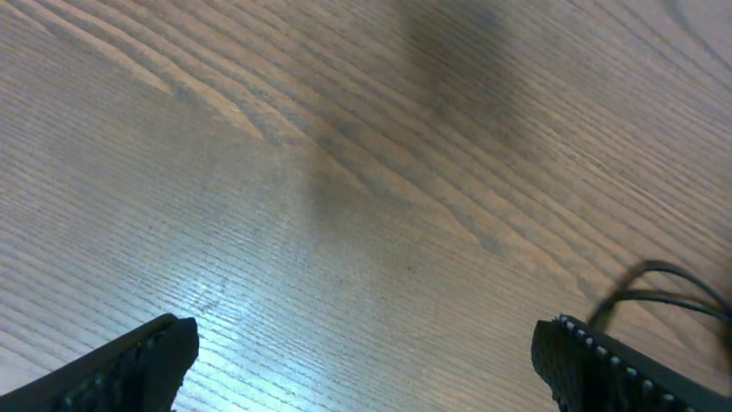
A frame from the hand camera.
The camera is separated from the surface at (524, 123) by 0.263 metres.
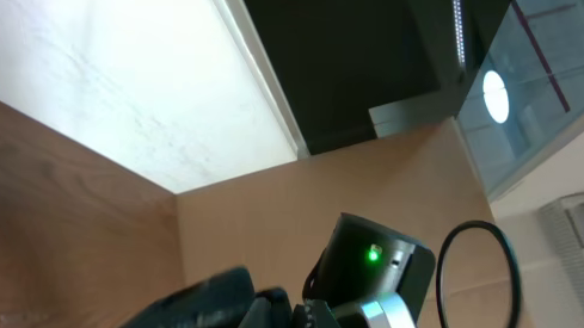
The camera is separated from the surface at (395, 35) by 0.760 metres.
